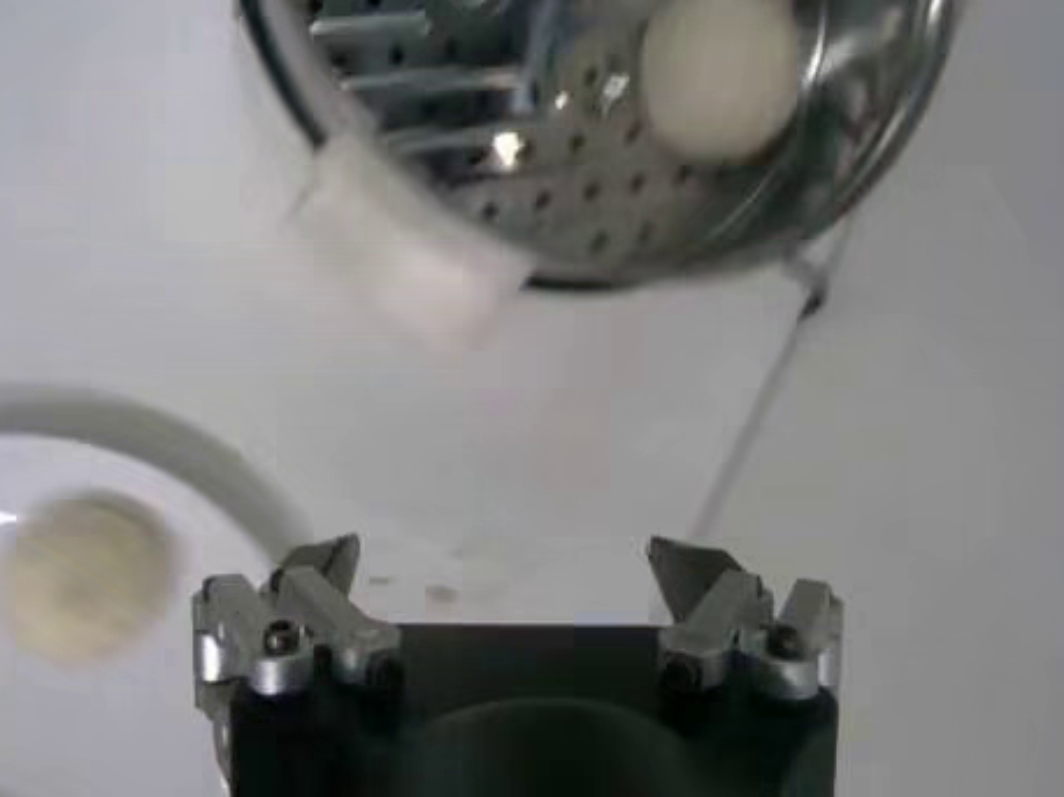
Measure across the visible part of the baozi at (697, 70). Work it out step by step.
True size ≈ 6.5 cm
Edge pixels: (640, 70), (795, 70)
Size in pixels = 795 - 640 = 155 px
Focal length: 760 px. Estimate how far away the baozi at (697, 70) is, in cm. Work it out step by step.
Depth = focal length · true size / size in pixels = 760 · 6.5 / 155 = 31.9 cm
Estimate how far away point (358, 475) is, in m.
0.47
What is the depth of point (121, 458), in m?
0.40
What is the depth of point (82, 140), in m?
0.41
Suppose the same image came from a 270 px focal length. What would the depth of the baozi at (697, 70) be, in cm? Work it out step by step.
Depth = focal length · true size / size in pixels = 270 · 6.5 / 155 = 11.3 cm
